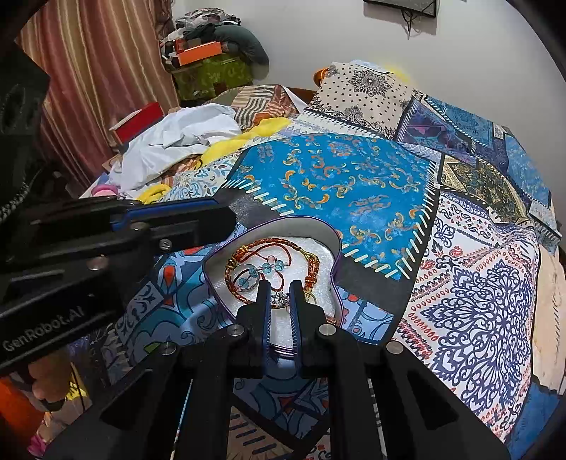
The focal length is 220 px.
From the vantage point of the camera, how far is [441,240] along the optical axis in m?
0.172

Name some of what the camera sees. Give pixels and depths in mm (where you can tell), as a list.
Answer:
- orange braided cord necklace (269,244)
- blue patterned patchwork spread (354,184): 218 mm
- red box (138,122): 807 mm
- heart-shaped tin (333,241): 155 mm
- clear crystal pendant (281,301)

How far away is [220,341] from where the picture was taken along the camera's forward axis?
7.0cm

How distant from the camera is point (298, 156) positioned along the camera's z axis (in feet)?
0.777

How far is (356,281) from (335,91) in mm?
472

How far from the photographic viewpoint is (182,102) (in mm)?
1366

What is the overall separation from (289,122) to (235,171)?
288 millimetres

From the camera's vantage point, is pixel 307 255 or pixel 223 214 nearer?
pixel 223 214

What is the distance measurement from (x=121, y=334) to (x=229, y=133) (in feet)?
2.035

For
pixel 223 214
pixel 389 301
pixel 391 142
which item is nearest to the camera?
pixel 223 214

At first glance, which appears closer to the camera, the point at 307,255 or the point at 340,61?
the point at 307,255

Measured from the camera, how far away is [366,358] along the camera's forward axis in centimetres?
6.3

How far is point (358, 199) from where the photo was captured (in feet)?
0.681

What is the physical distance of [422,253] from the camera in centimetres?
17.1

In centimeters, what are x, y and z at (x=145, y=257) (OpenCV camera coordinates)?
(-4.4, 0.8, 6.4)

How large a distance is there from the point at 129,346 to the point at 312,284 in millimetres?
158

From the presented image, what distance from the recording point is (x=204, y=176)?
0.829 feet

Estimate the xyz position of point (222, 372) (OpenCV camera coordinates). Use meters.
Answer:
(-0.016, 0.043, 0.056)
